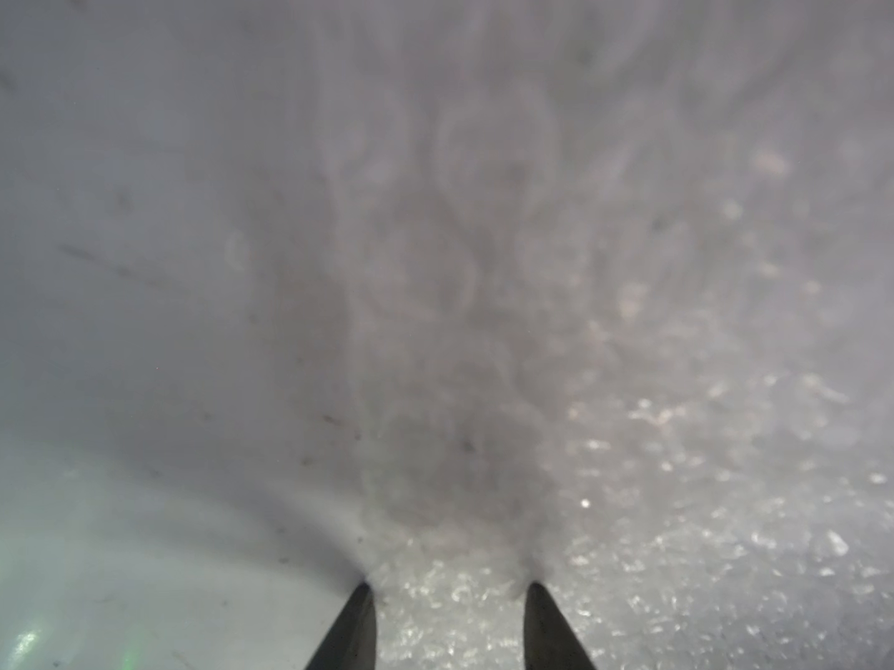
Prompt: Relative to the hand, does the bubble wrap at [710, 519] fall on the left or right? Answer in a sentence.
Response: Relative to the end effector, the bubble wrap at [710, 519] falls on the right.

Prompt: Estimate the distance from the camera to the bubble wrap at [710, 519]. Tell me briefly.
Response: The bubble wrap at [710, 519] sits 8.5 cm from the camera.

